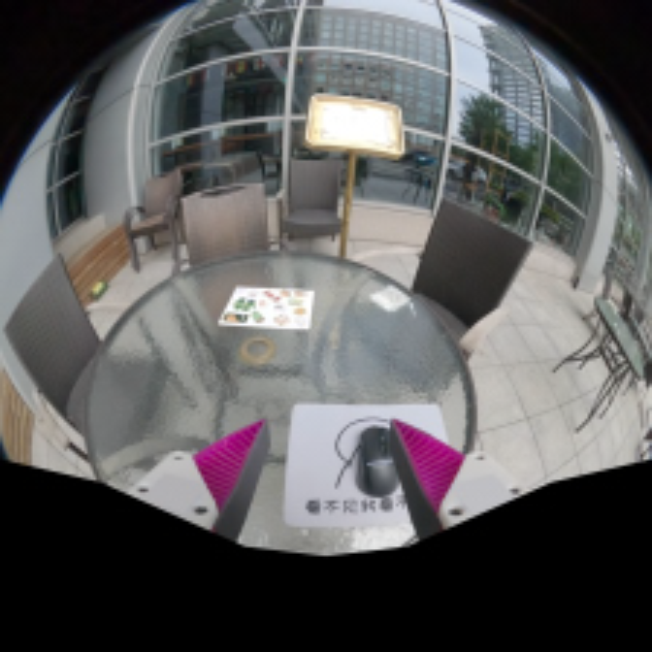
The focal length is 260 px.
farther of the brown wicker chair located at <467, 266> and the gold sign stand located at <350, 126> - The brown wicker chair
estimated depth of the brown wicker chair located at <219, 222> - 1259 mm
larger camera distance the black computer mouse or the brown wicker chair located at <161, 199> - The brown wicker chair
